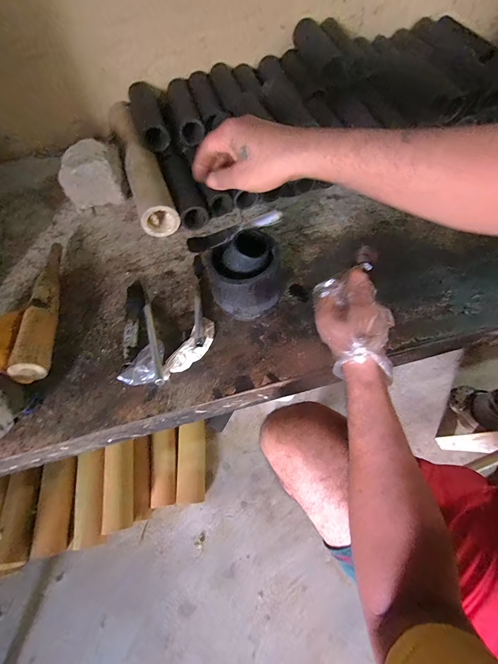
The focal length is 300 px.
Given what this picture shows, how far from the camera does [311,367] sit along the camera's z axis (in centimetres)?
44.1

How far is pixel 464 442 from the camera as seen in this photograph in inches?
30.21

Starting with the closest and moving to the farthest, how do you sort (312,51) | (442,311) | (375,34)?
(442,311) → (312,51) → (375,34)

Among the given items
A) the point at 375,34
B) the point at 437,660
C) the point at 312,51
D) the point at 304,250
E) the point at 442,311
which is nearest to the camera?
the point at 437,660

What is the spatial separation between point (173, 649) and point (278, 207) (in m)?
1.04

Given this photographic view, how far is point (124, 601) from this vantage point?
75.3 cm

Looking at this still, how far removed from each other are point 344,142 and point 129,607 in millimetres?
1068

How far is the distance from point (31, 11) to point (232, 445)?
1.08 meters

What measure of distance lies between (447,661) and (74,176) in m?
0.80

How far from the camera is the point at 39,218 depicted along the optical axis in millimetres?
672

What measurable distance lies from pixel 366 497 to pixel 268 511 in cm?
60.8

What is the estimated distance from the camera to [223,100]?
659 millimetres

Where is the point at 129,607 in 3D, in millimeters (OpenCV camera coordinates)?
(-304, 698, 750)

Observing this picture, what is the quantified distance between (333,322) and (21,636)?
106.5 cm

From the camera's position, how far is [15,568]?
71.6 centimetres

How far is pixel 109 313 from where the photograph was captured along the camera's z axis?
51.2 centimetres

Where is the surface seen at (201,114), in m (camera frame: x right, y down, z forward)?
(-0.102, -0.467, 0.634)

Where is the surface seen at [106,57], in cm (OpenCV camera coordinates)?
(-31.1, -59.7, 64.4)

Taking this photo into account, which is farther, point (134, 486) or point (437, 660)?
point (134, 486)

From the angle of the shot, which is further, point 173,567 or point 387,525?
point 173,567

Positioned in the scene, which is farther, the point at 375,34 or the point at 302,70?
the point at 375,34

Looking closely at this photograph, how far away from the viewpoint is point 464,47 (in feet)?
2.29

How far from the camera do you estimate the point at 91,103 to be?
71.6 cm
